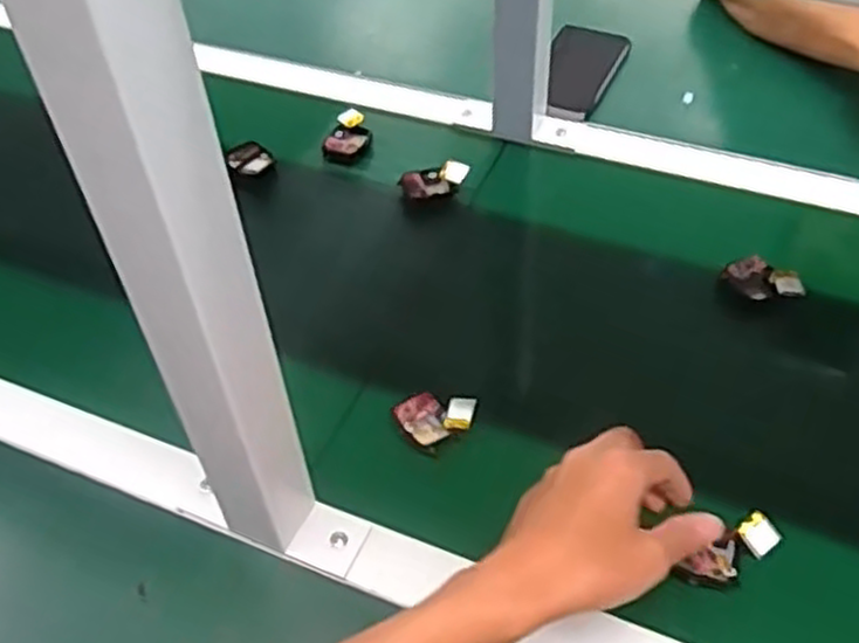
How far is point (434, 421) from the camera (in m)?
0.56
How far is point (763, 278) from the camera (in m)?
0.63
